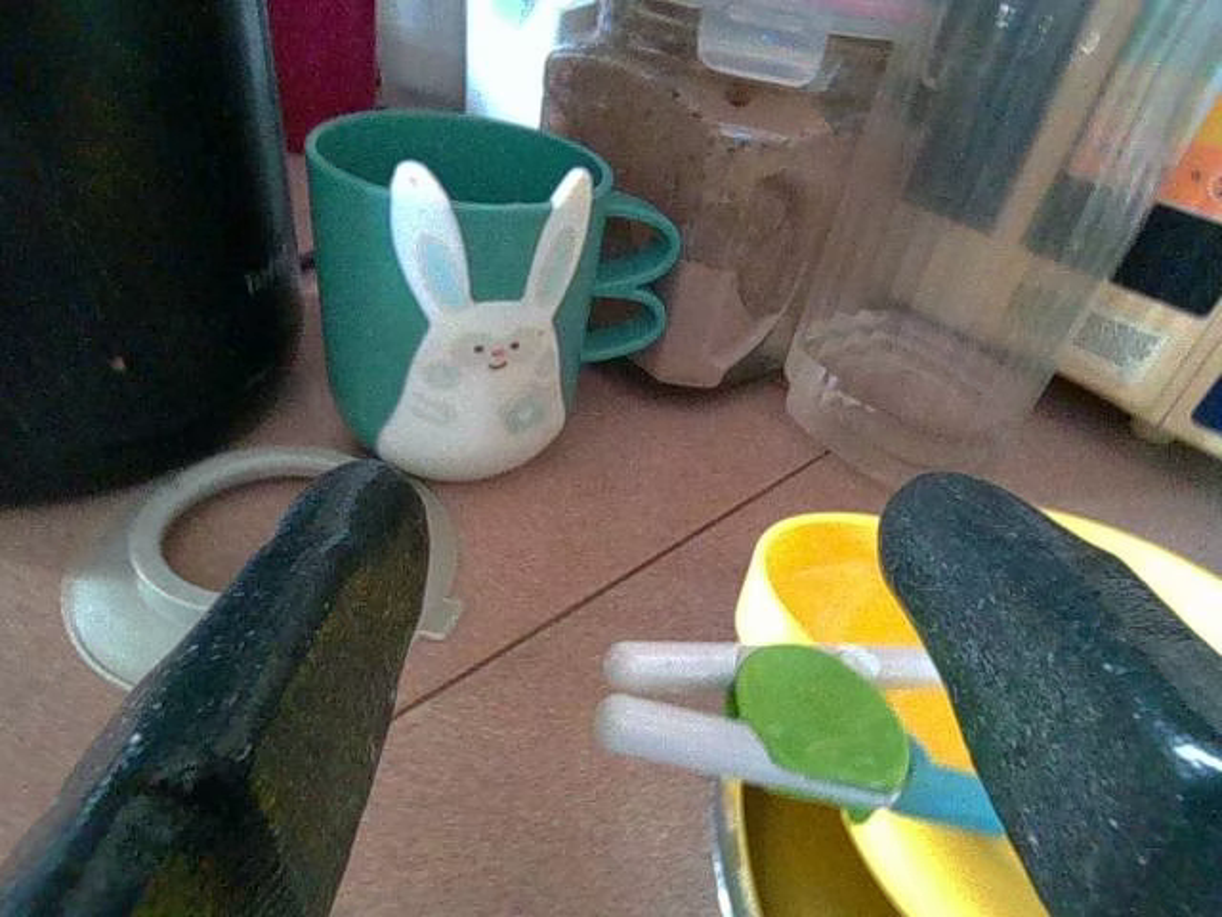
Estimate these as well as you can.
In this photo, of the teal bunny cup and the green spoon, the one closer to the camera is the green spoon.
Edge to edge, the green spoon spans 0.026 m.
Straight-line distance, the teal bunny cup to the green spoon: 0.130 m.
